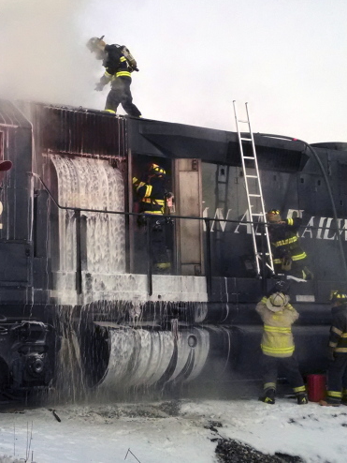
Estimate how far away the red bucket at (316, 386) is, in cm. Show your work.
Endpoints: (316, 373), (317, 402)
Real span ≈ 38.2 cm
Span in the image = √((317 - 316)² + (402 - 373)²) = 29 px
Focal length ≈ 810 px
Depth = focal length × real span / span in the image = 810 × 38.2 / 29 = 1067.0 cm
